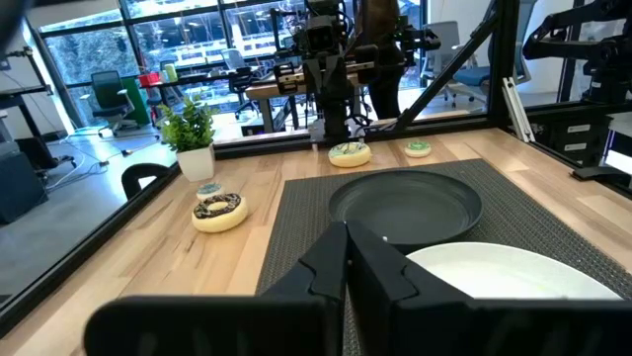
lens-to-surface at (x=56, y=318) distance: 34.1cm
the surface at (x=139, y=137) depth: 430.8cm
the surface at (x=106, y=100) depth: 406.7cm
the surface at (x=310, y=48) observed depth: 56.1cm
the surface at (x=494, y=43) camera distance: 66.3cm
